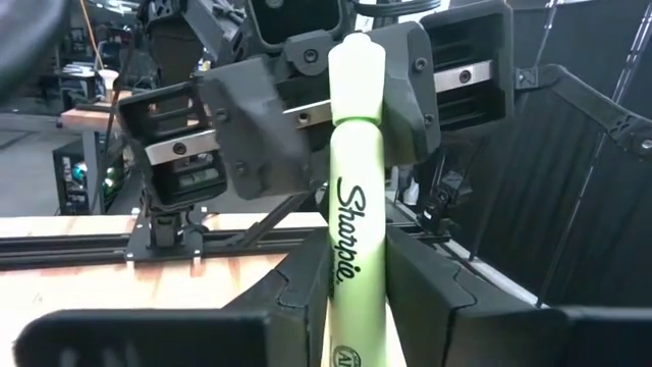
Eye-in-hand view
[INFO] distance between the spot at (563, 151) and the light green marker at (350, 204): 2300 millimetres.
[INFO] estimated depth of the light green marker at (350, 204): 100 millimetres.
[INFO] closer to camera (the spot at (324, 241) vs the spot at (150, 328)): The spot at (150, 328).
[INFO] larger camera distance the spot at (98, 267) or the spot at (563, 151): The spot at (563, 151).
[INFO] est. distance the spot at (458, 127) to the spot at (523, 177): 2364 millimetres.
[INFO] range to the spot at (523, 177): 2192 millimetres.
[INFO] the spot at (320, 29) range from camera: 171 millimetres.
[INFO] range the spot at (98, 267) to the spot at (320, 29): 584 millimetres.
